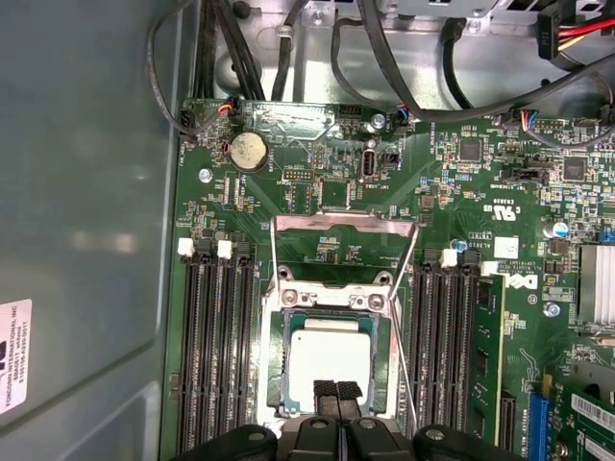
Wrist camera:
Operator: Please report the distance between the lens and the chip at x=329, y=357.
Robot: 201 mm
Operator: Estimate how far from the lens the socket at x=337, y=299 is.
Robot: 204 mm
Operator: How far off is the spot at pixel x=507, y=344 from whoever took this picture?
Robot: 208 mm
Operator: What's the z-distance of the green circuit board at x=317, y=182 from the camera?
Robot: 212 mm
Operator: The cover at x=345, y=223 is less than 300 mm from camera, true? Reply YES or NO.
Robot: YES
